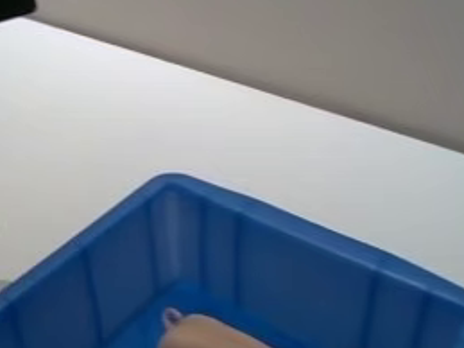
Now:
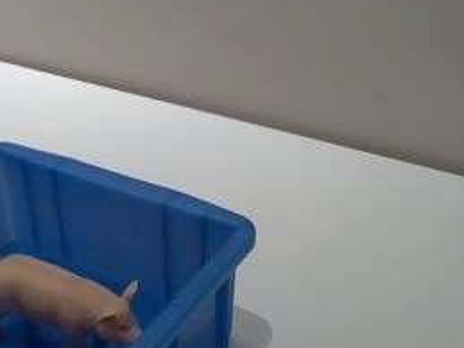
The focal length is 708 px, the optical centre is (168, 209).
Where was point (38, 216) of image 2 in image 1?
[212, 258]
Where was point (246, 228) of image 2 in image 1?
out of view
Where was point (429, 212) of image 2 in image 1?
out of view
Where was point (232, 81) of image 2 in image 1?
[415, 96]
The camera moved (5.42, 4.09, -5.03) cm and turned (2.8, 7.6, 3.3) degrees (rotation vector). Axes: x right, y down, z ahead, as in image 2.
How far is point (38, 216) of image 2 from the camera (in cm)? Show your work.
Same point in image 1: (212, 258)
Lens distortion: small
Without the rotation = (212, 258) rotated by (-2.8, -7.6, -3.3) degrees = (122, 293)
Disparity in x = 122 - 38 = 84 px
Pixels from centre = 122 - 168 = -46 px
Depth = (focal length * move right - pixels from centre * move ahead) / disparity = (708 * 5.42 - (-46) * (-5.03)) / 84 = (3837.36 - 231.38) / 84 = 3605.98 / 84 = 42.9 cm
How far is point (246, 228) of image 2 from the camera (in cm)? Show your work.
Same point in image 1: out of view, so can't triangulate
Depth by eye ~ 34.8 cm
